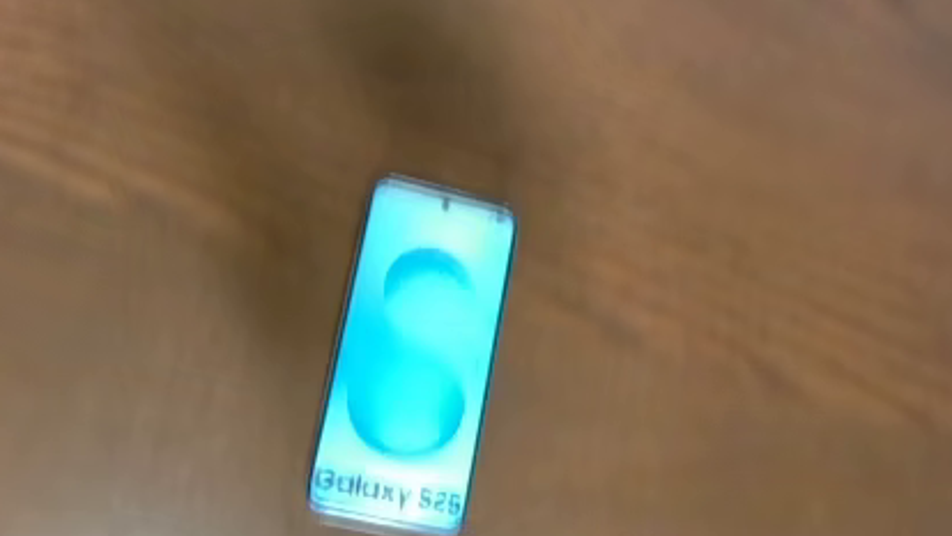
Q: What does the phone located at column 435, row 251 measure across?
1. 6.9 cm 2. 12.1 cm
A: 1
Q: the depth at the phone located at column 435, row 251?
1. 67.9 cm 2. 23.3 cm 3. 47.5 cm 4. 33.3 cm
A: 4
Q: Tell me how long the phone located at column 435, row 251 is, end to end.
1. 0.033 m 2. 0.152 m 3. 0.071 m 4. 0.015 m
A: 2
